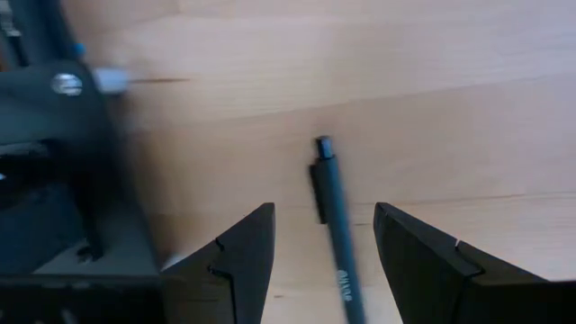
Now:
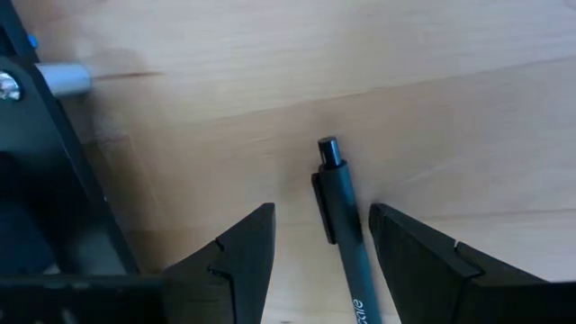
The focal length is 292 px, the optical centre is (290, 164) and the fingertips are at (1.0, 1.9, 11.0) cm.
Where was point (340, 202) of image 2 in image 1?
[330, 188]
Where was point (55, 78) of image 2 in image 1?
[101, 80]
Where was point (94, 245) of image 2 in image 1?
[122, 224]
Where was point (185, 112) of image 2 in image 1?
[205, 112]
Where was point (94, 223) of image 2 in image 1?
[124, 206]
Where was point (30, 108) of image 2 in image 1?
[85, 103]
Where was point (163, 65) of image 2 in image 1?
[190, 73]
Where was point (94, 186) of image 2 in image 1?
[129, 174]
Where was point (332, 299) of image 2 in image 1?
[319, 274]
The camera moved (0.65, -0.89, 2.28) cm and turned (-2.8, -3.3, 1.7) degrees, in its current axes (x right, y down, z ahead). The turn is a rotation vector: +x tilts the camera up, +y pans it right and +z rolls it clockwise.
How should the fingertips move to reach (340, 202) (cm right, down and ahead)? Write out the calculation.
Same point in image 1: (330, 188)
Lens distortion: small
Without the rotation = (330, 188) rotated by (2.8, 3.3, -1.7) degrees = (348, 172)
Disparity in y = 172 − 202 = -30 px
Pixels from centre = 172 − 164 = 8 px
Depth = (focal length × move down − pixels from centre × move ahead) ÷ disparity = (292 × (-0.89) − 8 × 2.28) ÷ (-30) = (-259.88 − 18.24) ÷ (-30) = -278.12 ÷ (-30) = 9.3 cm
Right of the camera = (x − centre x) × depth ÷ focal length = (340 − 290) × 9.3 ÷ 292 = 1.6 cm
Down from the camera = (y − centre y) × depth ÷ focal length = (202 − 164) × 9.3 ÷ 292 = 1.2 cm
Offset = (right, down, depth) − fingertips = (1.6, 1.2, 9.3) − (1.0, 1.9, 11.0) = (0.6, -0.7, -1.7) cm
Between the fingers? maybe
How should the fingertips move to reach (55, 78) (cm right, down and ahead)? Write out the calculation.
Same point in image 1: (101, 80)
Lens distortion: small
Without the rotation = (101, 80) rotated by (2.8, 3.3, -1.7) degrees = (119, 73)
Disparity in x = 119 − 55 = 64 px
Pixels from centre = 119 − 290 = -171 px
Depth = (focal length × move right − pixels from centre × move ahead) ÷ disparity = (292 × 0.65 − (-171) × 2.28) ÷ 64 = (189.8 − (-389.88)) ÷ 64 = 579.68 ÷ 64 = 9.1 cm
Right of the camera = (x − centre x) × depth ÷ focal length = (55 − 290) × 9.1 ÷ 292 = -7.3 cm
Down from the camera = (y − centre y) × depth ÷ focal length = (78 − 164) × 9.1 ÷ 292 = -2.7 cm
Offset = (right, down, depth) − fingertips = (-7.3, -2.7, 9.1) − (1.0, 1.9, 11.0) = (-8.3, -4.6, -1.9) cm
Between the fingers? no
